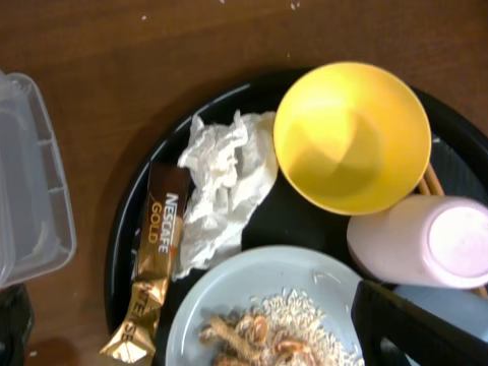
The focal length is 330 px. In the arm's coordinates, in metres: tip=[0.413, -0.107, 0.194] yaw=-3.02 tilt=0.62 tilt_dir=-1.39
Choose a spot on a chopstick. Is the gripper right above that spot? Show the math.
Chopstick: at (430, 187)
Spot straight below the gripper: (204, 262)
Error right in the picture ≈ 0.198 m
Error up in the picture ≈ 0.063 m
Picture right, in the arm's axes = (cos(yaw), sin(yaw)) = (cos(-3.02), sin(-3.02)) = (-0.993, -0.121)
Picture up, in the arm's axes = (-sin(yaw), cos(yaw)) = (0.121, -0.993)
Move = error right · picture right + error up · picture up = 0.198 · (-0.993, -0.121) + 0.063 · (0.121, -0.993) = (-0.189, -0.087) m
New position = tip + move = (0.413, -0.107) + (-0.189, -0.087) = (0.224, -0.194) m
Distance to move = √((-0.189)² + (-0.087)²) = 0.208 m
Lined up (within 0.02 m)? 0.208 ≥ 0.02, so no
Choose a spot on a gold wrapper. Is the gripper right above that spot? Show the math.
Gold wrapper: at (129, 347)
Spot straight below the gripper: (204, 262)
Error right in the picture ≈ -0.057 m
Error up in the picture ≈ -0.065 m
Picture right, in the arm's axes = (cos(yaw), sin(yaw)) = (cos(-3.02), sin(-3.02)) = (-0.993, -0.121)
Picture up, in the arm's axes = (-sin(yaw), cos(yaw)) = (0.121, -0.993)
Move = error right · picture right + error up · picture up = -0.057 · (-0.993, -0.121) + (-0.065) · (0.121, -0.993) = (0.049, 0.071) m
New position = tip + move = (0.413, -0.107) + (0.049, 0.071) = (0.462, -0.036) m
Distance to move = √(0.049² + 0.071²) = 0.086 m
Lined up (within 0.02 m)? 0.086 ≥ 0.02, so no
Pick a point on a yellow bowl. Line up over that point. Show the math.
Yellow bowl: at (353, 133)
Spot straight below the gripper: (204, 262)
Error right in the picture ≈ 0.134 m
Error up in the picture ≈ 0.113 m
Picture right, in the arm's axes = (cos(yaw), sin(yaw)) = (cos(-3.02), sin(-3.02)) = (-0.993, -0.121)
Picture up, in the arm's axes = (-sin(yaw), cos(yaw)) = (0.121, -0.993)
Move = error right · picture right + error up · picture up = 0.134 · (-0.993, -0.121) + 0.113 · (0.121, -0.993) = (-0.119, -0.128) m
New position = tip + move = (0.413, -0.107) + (-0.119, -0.128) = (0.294, -0.235) m
Distance to move = √((-0.119)² + (-0.128)²) = 0.175 m
Lined up before the move (within 0.02 m)? 0.175 ≥ 0.02, so no
